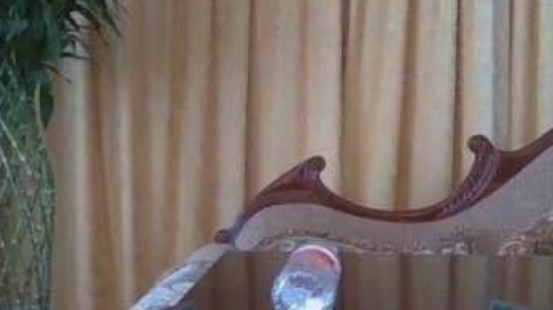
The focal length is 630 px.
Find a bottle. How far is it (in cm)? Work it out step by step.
Pixel: (305, 283)
Edge pixels: (274, 286), (336, 286)
Apparent span = 336 - 274 = 62 px
True span ≈ 6.4 cm
Distance from the camera = focal length × true span / apparent span = 630 × 6.4 / 62 = 65.0 cm
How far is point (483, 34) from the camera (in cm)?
258.9
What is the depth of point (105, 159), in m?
2.70
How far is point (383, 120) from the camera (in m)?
2.67
